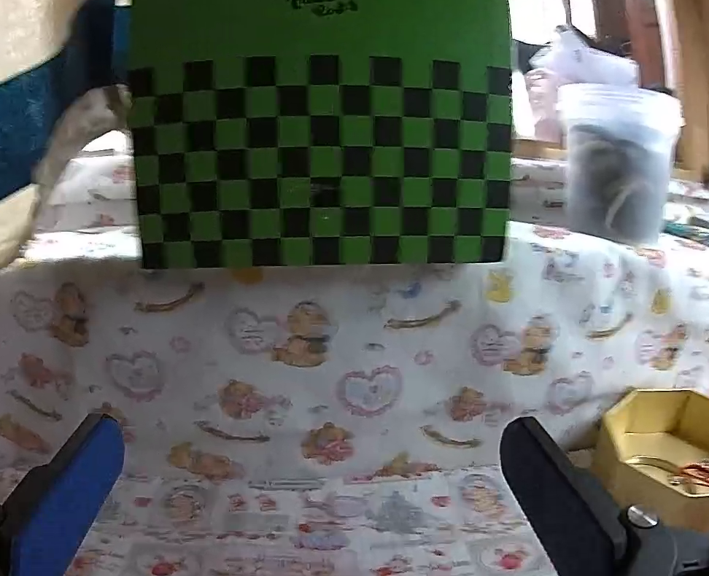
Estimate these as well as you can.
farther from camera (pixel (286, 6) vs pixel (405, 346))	pixel (405, 346)
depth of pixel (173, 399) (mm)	231
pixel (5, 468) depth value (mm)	224
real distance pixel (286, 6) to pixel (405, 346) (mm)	178
